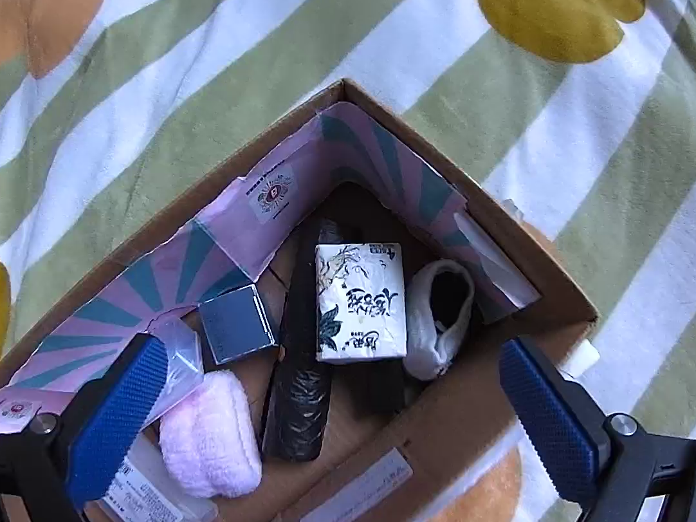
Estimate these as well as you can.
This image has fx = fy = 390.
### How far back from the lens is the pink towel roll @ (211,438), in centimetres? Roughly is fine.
Looks like 19 cm.

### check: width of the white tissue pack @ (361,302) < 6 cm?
Yes.

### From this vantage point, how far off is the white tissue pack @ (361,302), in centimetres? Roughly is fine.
I'd say 20 cm.

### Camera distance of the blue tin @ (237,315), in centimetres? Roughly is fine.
I'd say 22 cm.

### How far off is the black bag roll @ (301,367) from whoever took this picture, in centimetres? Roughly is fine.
Depth: 21 cm.

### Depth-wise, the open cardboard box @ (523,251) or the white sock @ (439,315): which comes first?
The closer one is the open cardboard box.

